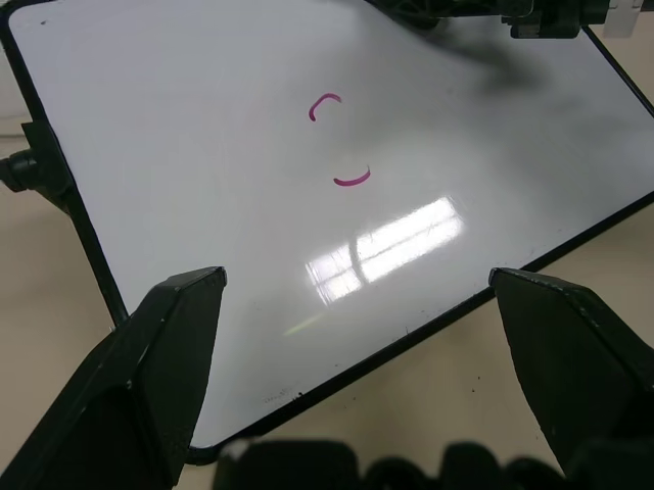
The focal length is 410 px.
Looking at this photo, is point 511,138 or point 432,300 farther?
point 511,138

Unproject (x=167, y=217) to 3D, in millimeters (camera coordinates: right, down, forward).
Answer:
(-62, -11, 154)

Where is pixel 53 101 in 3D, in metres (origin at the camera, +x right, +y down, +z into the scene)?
(-0.110, -0.059, 0.160)

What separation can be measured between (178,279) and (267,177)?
3.46 inches

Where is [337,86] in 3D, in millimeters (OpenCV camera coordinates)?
(5, -76, 188)

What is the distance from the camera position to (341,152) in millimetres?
178

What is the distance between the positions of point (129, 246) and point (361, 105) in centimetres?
11.7

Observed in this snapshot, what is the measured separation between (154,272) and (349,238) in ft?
0.250

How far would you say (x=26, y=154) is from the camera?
14.3cm

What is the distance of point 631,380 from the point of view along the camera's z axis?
61mm

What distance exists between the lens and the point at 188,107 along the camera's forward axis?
6.70 inches

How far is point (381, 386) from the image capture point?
0.152 m

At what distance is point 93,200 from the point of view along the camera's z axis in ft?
0.494

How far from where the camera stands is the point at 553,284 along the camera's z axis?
0.081m

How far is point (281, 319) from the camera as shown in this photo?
0.496 ft

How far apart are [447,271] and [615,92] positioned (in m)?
0.155

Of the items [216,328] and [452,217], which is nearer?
[216,328]

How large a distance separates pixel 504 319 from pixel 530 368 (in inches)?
0.65

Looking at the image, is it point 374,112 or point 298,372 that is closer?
point 298,372

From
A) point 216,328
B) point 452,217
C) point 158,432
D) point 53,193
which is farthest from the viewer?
point 452,217

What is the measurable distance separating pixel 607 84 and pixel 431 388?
19.8 cm

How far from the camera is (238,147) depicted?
16.9 cm

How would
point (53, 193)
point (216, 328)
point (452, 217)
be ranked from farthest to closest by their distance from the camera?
point (452, 217) → point (53, 193) → point (216, 328)
